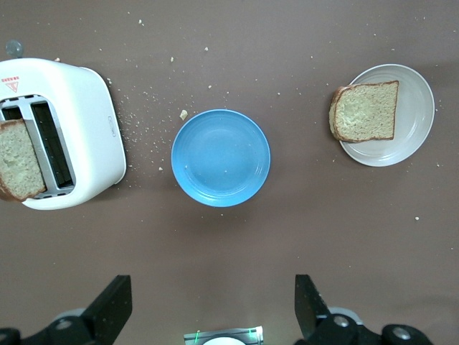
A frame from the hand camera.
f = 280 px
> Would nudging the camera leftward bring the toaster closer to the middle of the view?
yes
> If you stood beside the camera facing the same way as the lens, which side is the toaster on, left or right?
left
